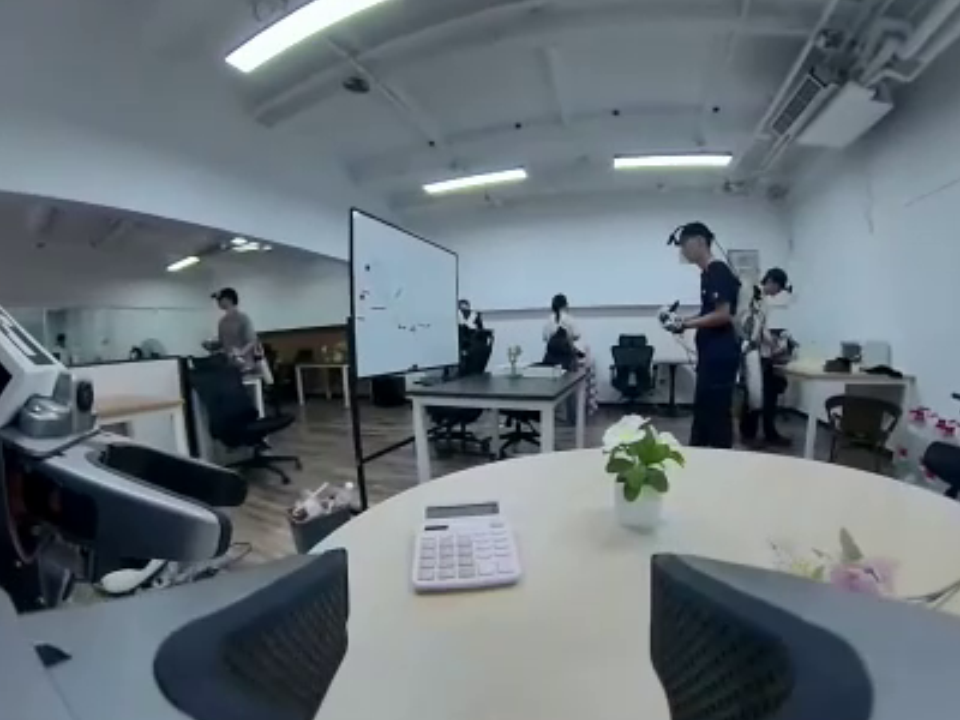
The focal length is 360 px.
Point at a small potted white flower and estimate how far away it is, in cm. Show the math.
Pixel: (637, 450)
Edge pixels: (609, 461), (669, 486)
Size in pixels = sqrt((669 - 609)**2 + (486 - 461)**2) = 65 px
True size ~ 8.5 cm
Distance from the camera = focal length * true size / size in pixels = 360 * 8.5 / 65 = 47.1 cm
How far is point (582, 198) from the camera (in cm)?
503.6
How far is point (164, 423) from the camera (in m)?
1.917
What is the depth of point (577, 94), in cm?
319.3
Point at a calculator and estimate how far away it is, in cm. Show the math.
Pixel: (466, 548)
Edge pixels: (416, 551), (514, 542)
Size in pixels = sqrt((514 - 416)**2 + (551 - 542)**2) = 98 px
True size ~ 12.3 cm
Distance from the camera = focal length * true size / size in pixels = 360 * 12.3 / 98 = 45.2 cm
